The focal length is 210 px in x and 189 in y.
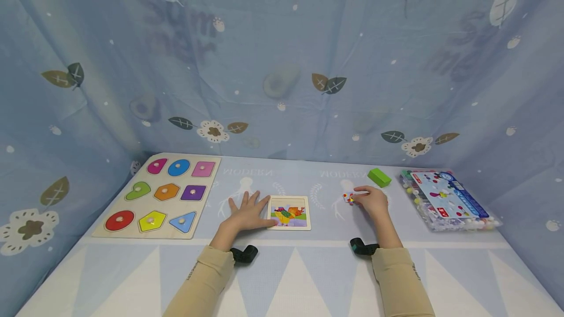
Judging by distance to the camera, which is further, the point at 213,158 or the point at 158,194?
the point at 213,158

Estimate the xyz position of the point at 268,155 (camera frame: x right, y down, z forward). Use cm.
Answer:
(-5.3, -1.3, 69.7)

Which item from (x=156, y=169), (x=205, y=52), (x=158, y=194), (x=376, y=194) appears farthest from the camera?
(x=156, y=169)

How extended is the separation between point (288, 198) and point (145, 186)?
0.400 metres

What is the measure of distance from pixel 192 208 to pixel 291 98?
0.407 m

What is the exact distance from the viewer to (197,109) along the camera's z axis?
0.577 meters

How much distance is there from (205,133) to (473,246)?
77.6 centimetres

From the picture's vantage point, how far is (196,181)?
0.604m

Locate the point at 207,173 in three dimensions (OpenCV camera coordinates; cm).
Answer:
(-23.2, 4.8, 62.9)

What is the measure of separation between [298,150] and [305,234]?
0.958 feet

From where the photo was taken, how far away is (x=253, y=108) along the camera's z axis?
0.570 metres

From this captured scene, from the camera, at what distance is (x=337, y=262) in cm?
45.2

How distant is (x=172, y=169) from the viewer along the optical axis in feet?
2.076

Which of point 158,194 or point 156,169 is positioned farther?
point 156,169

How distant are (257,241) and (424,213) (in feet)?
1.430

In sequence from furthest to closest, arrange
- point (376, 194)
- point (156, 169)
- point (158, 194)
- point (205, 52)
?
point (156, 169), point (158, 194), point (376, 194), point (205, 52)

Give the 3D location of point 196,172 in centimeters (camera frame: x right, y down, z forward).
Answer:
(-26.6, 4.5, 63.1)

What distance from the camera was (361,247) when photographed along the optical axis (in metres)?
0.453

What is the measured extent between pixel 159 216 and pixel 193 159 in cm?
22.4

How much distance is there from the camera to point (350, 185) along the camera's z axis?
0.626m

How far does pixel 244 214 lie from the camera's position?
0.461m

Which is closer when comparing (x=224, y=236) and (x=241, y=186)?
(x=224, y=236)

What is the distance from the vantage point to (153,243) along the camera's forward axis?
18.24 inches
